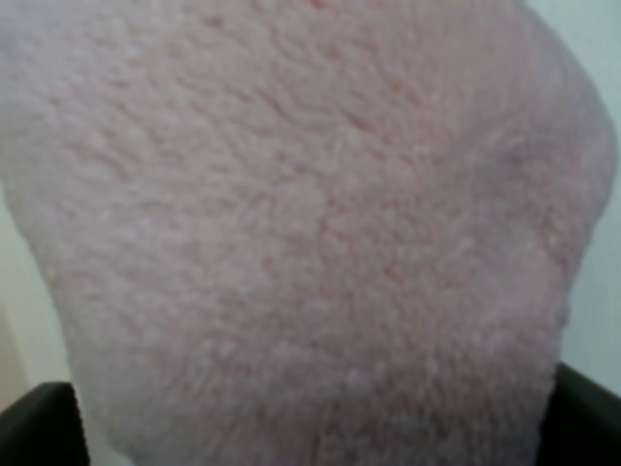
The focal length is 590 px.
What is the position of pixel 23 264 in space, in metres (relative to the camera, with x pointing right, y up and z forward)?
(-0.072, -0.007, 0.146)

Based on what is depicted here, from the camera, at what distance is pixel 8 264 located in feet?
0.48

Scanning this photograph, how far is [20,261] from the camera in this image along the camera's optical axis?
0.15m

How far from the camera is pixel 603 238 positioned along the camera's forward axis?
0.13 m

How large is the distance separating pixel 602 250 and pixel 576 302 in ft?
0.04

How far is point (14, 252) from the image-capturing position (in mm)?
146

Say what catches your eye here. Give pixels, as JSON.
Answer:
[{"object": "towel", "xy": [310, 234]}]

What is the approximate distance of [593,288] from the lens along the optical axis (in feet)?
0.43

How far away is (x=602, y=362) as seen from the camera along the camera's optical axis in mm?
136

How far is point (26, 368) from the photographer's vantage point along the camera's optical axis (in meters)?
0.15

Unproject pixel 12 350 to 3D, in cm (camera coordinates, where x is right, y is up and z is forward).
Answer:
(-7.8, -2.9, 15.2)

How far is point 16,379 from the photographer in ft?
0.50
